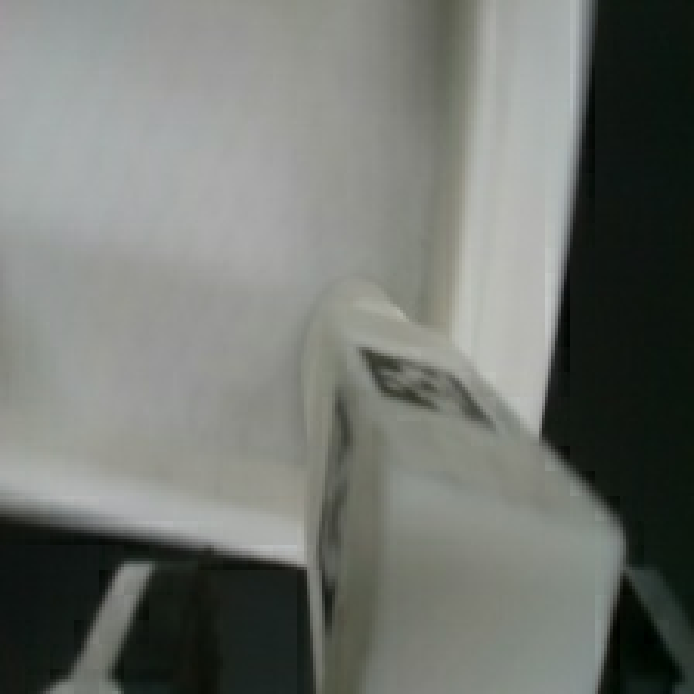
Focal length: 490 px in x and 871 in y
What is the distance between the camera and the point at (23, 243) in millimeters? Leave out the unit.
131
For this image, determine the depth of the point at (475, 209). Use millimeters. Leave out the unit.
123
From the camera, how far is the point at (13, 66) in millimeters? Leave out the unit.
126
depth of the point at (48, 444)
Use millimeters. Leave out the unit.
131
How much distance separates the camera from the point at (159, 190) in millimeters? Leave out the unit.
135
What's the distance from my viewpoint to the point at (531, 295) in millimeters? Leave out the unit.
127
